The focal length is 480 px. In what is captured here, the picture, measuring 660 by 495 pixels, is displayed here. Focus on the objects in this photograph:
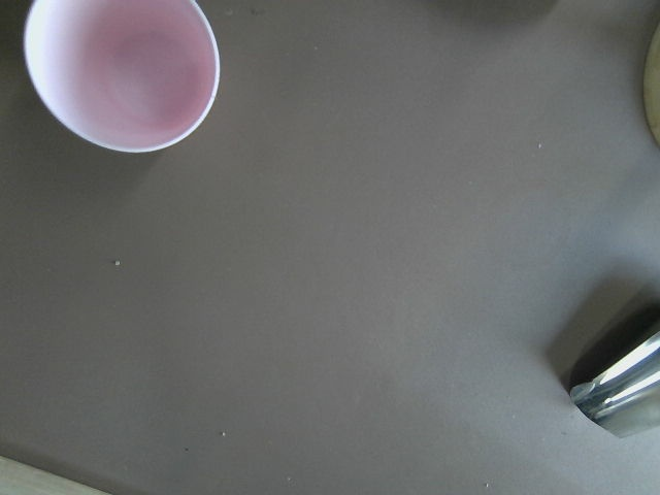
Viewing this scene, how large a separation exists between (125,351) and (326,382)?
14.1cm

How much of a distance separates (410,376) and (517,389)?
0.10 metres

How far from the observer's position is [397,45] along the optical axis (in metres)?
0.30

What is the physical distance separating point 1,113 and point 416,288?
11.02 inches

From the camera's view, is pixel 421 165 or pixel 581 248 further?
pixel 581 248

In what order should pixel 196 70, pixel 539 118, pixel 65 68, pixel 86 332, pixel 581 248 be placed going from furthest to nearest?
1. pixel 581 248
2. pixel 539 118
3. pixel 86 332
4. pixel 196 70
5. pixel 65 68

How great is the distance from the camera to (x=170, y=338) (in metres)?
0.32

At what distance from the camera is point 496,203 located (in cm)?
34.2

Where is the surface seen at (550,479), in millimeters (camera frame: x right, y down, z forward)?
(194, 206, 421)

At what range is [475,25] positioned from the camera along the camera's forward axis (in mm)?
308

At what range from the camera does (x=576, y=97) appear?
33.5cm

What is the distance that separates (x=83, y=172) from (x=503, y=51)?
277 millimetres

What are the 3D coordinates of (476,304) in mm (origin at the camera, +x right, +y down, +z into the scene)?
(110, 44, 360)

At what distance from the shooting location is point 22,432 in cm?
31.4

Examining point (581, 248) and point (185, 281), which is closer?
point (185, 281)

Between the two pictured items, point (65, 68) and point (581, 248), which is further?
point (581, 248)

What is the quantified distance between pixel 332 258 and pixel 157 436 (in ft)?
0.58

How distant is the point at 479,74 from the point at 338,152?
0.11 m

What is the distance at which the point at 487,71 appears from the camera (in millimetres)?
317

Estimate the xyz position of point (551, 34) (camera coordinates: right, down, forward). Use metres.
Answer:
(0.148, -0.142, 0.320)

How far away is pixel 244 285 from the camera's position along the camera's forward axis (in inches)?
12.61

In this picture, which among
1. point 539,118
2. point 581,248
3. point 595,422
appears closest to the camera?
point 539,118

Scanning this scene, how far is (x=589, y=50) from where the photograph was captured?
12.92 inches
